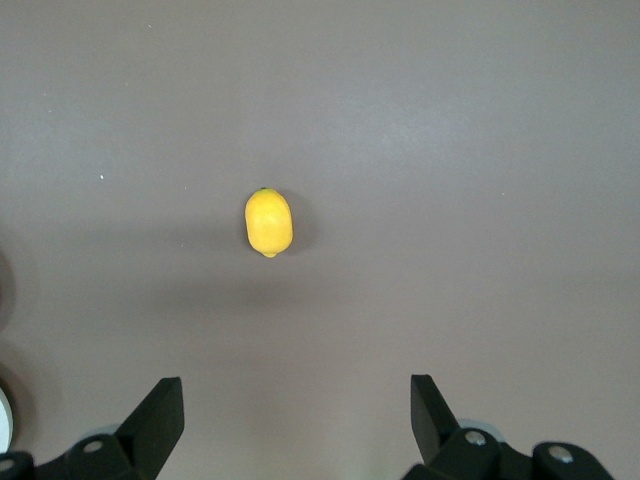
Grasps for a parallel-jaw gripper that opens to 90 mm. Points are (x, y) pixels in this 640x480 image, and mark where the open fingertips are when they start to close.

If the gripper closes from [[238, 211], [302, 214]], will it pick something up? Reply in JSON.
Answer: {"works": true}

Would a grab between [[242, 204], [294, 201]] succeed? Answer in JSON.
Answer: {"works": true}

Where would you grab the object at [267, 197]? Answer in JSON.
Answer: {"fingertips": [[242, 224], [300, 220]]}

